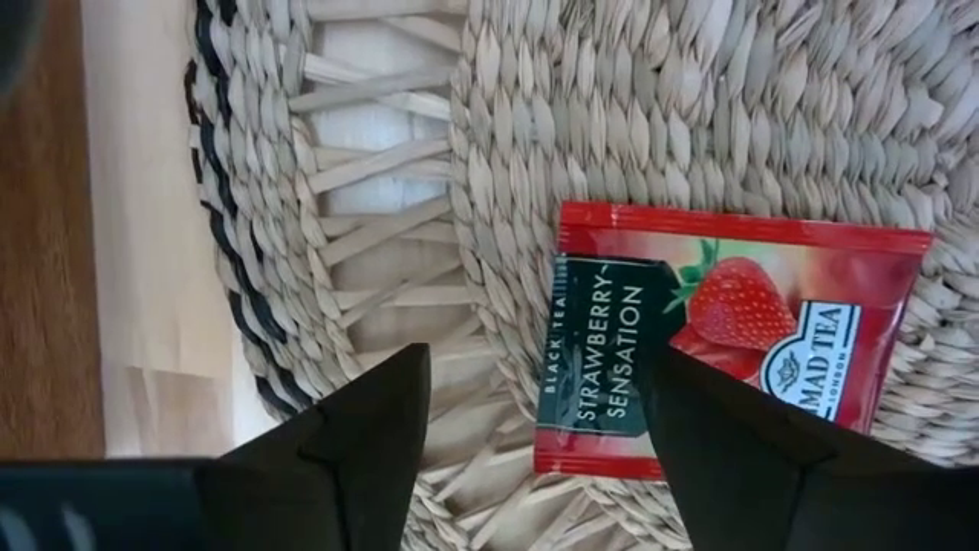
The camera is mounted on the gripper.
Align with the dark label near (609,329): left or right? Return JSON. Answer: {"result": "right"}
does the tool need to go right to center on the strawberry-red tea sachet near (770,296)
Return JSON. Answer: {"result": true}
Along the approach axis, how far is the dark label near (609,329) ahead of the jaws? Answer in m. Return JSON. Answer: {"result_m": 0.005}
